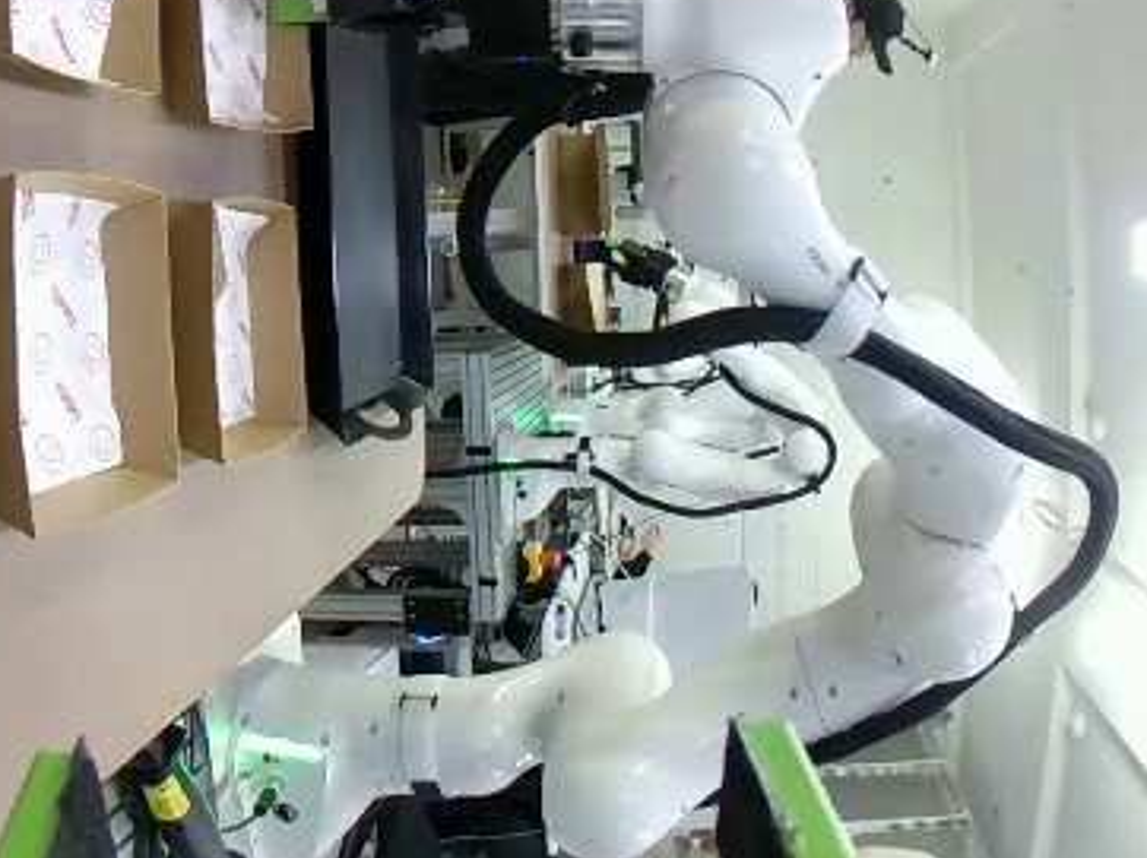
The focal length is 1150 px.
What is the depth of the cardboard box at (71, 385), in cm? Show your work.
Physical size ≈ 15.3 cm
Endpoints: (61, 177), (79, 524)
Apparent size = √((79 - 61)² + (524 - 177)²) = 347 px
Depth = focal length × physical size / apparent size = 1150 × 15.3 / 347 = 50.7 cm
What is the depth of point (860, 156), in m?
4.50
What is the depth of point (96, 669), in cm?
51.2
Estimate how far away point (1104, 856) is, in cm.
310.9
